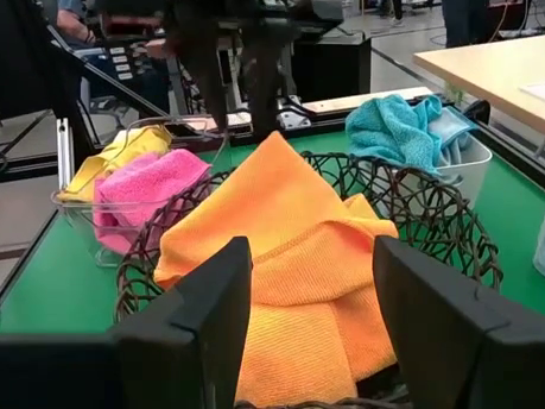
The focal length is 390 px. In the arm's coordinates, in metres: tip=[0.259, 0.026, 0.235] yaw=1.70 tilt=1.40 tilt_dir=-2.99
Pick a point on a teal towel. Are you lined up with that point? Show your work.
Teal towel: at (400, 126)
Going straight down, the gripper lands: below the picture
Offset right in the picture ≈ 0.133 m
Offset up in the picture ≈ 0.381 m
Picture right, in the arm's axes = (cos(yaw), sin(yaw)) = (cos(1.70), sin(1.70)) = (-0.129, 0.992)
Picture up, in the arm's axes = (-sin(yaw), cos(yaw)) = (-0.992, -0.129)
Move = offset right * picture right + offset up * picture up = 0.133 * (-0.129, 0.992) + 0.381 * (-0.992, -0.129) = (-0.395, 0.083) m
New position = tip + move = (0.259, 0.026) + (-0.395, 0.083) = (-0.136, 0.109) m
Distance to move = sqrt((-0.395)^2 + 0.083^2) = 0.404 m
Lined up (within 0.02 m)? 0.404 >= 0.02, so no
